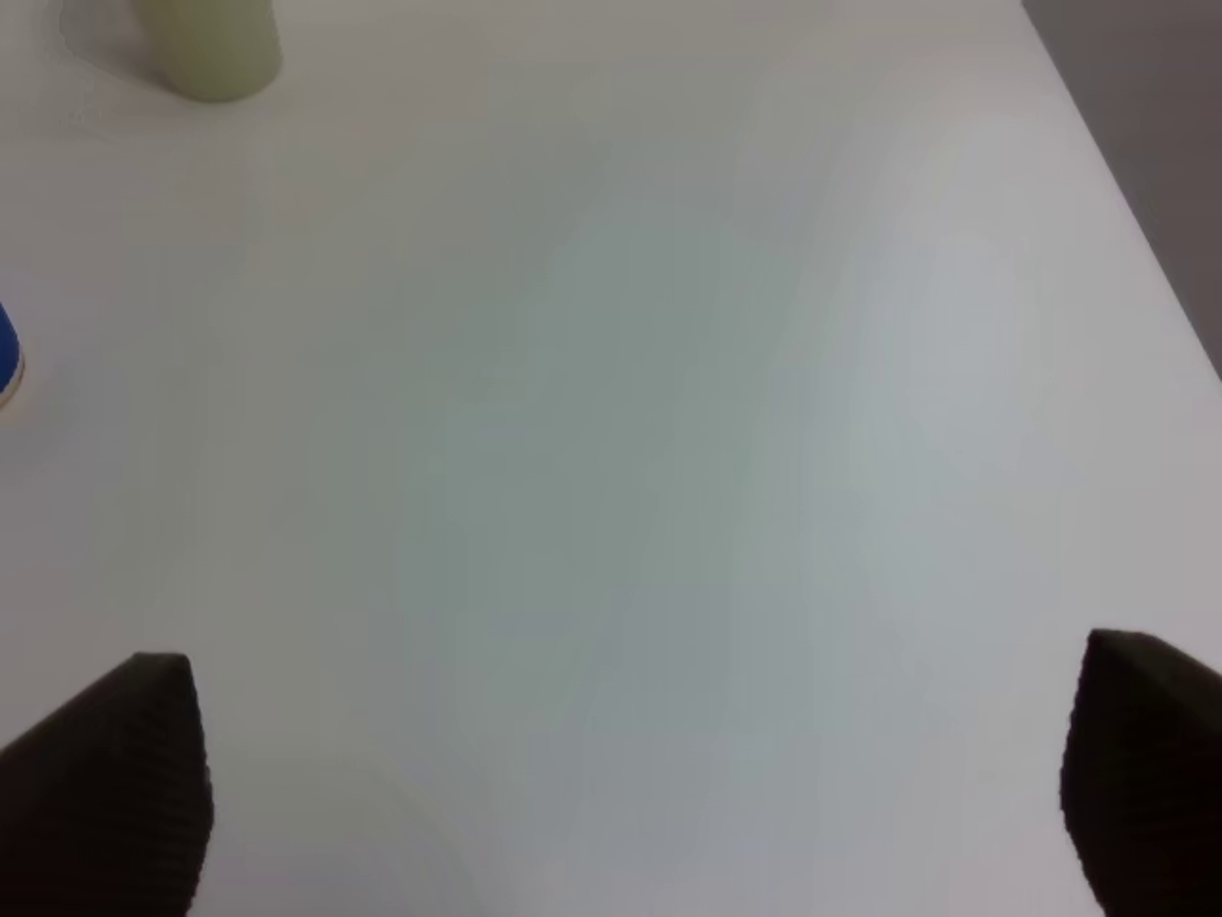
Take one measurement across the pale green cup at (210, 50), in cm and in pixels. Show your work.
Physical span ~ 5.1 cm
Opposite edges: (155, 50), (279, 50)
Span in the image = 279 - 155 = 124 px
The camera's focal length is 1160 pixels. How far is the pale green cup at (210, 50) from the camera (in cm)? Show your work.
Depth = focal length * physical span / span in the image = 1160 * 5.1 / 124 = 47.7 cm
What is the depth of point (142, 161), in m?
0.49
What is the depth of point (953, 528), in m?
0.39
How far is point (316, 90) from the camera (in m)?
0.53
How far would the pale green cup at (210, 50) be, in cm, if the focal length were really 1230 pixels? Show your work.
Depth = focal length * physical span / span in the image = 1230 * 5.1 / 124 = 50.6 cm
